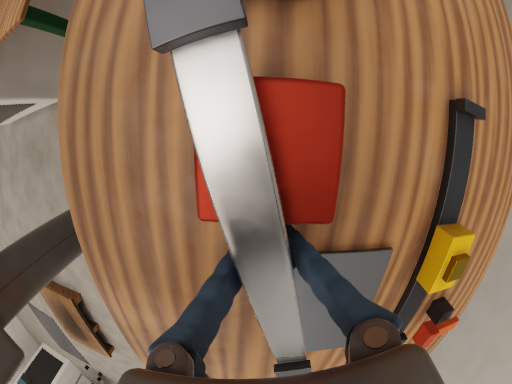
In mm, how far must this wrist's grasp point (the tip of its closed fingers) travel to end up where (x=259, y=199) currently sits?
89

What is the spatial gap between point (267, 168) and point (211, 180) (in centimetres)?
2.4

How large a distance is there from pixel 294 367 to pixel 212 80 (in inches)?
9.06

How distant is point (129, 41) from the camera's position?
16.6 cm

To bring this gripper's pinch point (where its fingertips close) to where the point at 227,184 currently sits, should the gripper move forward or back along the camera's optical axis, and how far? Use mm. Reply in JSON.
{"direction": "back", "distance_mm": 85}

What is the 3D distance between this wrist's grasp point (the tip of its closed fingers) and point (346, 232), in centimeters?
11.1

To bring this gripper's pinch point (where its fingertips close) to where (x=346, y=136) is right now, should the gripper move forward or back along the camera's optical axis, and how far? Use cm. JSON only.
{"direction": "forward", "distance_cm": 2.2}

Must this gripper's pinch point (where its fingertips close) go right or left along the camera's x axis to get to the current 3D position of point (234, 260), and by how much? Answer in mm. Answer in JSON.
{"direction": "left", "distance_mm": 20}

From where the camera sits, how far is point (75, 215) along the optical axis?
0.233 metres

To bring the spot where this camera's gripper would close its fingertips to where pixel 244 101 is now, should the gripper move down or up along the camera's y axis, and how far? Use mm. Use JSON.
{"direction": "up", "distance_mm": 67}

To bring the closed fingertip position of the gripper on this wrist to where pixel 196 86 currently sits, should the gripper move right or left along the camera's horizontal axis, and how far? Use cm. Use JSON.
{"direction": "left", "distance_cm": 3.2}

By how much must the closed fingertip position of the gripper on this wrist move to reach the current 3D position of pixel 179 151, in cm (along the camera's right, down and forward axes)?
(-8.8, -7.4, 3.1)

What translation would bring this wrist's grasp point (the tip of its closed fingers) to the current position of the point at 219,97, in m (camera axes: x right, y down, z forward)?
(-0.023, -0.069, -0.099)

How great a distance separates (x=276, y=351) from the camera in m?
0.146

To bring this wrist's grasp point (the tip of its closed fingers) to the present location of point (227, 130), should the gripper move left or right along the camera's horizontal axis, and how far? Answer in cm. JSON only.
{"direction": "left", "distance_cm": 2.0}

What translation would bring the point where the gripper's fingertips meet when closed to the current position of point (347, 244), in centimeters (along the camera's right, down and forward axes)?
(10.0, 3.0, 5.8)

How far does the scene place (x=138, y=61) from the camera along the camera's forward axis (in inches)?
6.88

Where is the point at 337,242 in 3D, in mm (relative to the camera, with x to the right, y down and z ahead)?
(96, 59, 231)

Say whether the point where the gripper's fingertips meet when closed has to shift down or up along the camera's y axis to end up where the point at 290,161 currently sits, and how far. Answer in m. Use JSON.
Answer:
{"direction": "up", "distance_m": 0.048}
